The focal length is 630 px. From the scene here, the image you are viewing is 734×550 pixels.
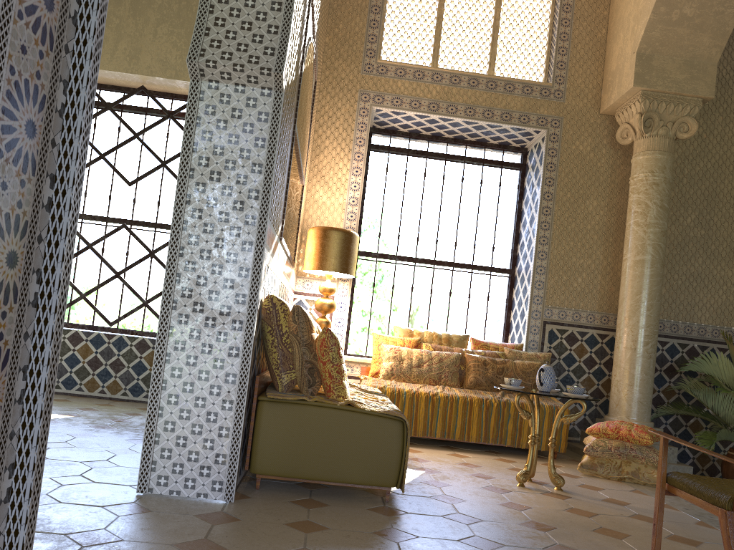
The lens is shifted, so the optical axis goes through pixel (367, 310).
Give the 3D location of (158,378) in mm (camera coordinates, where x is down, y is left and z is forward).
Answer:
(497, 1520, 4634)

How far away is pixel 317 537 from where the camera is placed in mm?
4079

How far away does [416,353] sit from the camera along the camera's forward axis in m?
9.09

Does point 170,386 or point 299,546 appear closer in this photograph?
point 299,546

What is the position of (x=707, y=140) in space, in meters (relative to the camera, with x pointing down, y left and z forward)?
(-2.75, -5.52, 10.27)

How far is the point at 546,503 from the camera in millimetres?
5848

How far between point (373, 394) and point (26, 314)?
18.5ft

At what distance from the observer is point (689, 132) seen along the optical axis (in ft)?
30.3

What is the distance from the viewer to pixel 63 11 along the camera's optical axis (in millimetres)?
1210

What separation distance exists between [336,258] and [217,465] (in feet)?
14.6

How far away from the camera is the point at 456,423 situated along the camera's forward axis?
27.7 feet

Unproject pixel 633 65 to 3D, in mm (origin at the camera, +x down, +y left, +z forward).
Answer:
(-3528, -3833, 9135)

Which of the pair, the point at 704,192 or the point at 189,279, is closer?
the point at 189,279

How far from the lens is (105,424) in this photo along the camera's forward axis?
7354 mm

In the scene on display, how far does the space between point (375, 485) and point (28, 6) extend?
4509 mm

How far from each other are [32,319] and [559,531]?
4552 millimetres

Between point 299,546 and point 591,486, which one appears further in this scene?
point 591,486

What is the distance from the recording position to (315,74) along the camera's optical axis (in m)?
8.56

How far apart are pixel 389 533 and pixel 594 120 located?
8.17 meters

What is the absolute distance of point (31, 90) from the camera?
3.69ft

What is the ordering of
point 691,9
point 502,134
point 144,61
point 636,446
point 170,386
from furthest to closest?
point 502,134 → point 144,61 → point 691,9 → point 636,446 → point 170,386

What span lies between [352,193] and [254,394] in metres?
5.43

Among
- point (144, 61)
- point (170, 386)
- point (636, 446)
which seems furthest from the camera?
point (144, 61)
